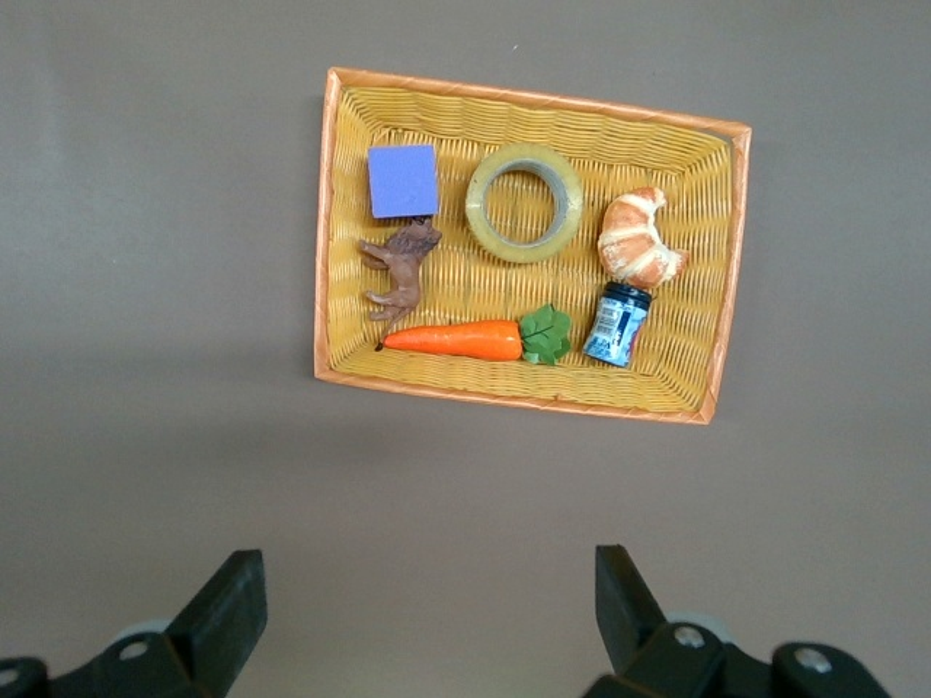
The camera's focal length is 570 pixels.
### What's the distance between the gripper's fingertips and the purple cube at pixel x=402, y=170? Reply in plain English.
It measures 41 centimetres.

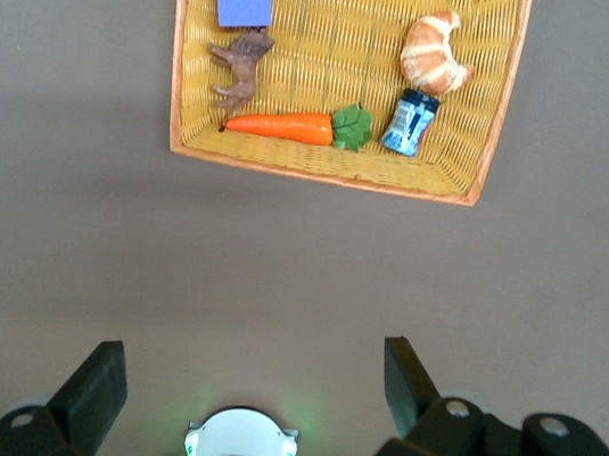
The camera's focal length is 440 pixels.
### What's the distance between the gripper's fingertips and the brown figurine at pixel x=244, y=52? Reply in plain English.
It measures 43 centimetres.

